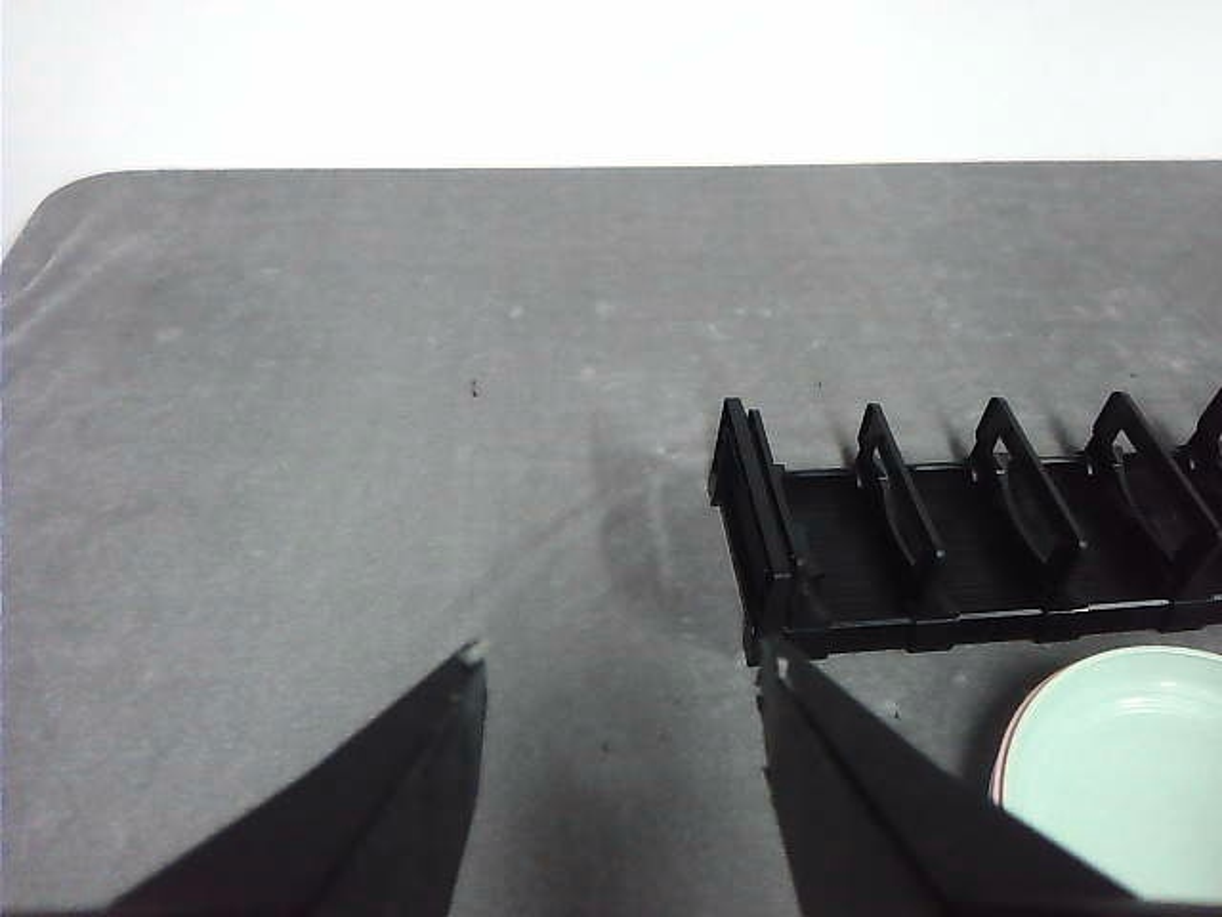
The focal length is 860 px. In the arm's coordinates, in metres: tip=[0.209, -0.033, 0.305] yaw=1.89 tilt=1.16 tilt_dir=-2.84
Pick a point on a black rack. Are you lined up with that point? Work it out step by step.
Black rack: at (884, 553)
Where the gripper would land if lowered vertically: below the image
Offset right in the image ≈ 0.154 m
Offset up in the image ≈ 0.248 m
Image right, in the arm's axes = (cos(yaw), sin(yaw)) = (cos(1.89), sin(1.89)) = (-0.314, 0.949)
Image up, in the arm's axes = (-sin(yaw), cos(yaw)) = (-0.949, -0.314)
Move = offset right * image right + offset up * image up = 0.154 * (-0.314, 0.949) + 0.248 * (-0.949, -0.314) = (-0.284, 0.068) m
Goal = tip + move = (0.209, -0.033) + (-0.284, 0.068) = (-0.075, 0.035) m
Length of the move = sqrt((-0.284)^2 + 0.068^2) = 0.292 m
Lined up (within 0.02 m)? 0.292 >= 0.02, so no
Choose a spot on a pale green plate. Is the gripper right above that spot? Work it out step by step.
Pale green plate: at (1110, 768)
Where the gripper would land if lowered vertically: below the image
Offset right in the image ≈ 0.234 m
Offset up in the image ≈ 0.125 m
Image right, in the arm's axes = (cos(yaw), sin(yaw)) = (cos(1.89), sin(1.89)) = (-0.314, 0.949)
Image up, in the arm's axes = (-sin(yaw), cos(yaw)) = (-0.949, -0.314)
Move = offset right * image right + offset up * image up = 0.234 * (-0.314, 0.949) + 0.125 * (-0.949, -0.314) = (-0.192, 0.183) m
Goal = tip + move = (0.209, -0.033) + (-0.192, 0.183) = (0.017, 0.150) m
Length of the move = sqrt((-0.192)^2 + 0.183^2) = 0.265 m
Lined up (within 0.02 m)? 0.265 >= 0.02, so no
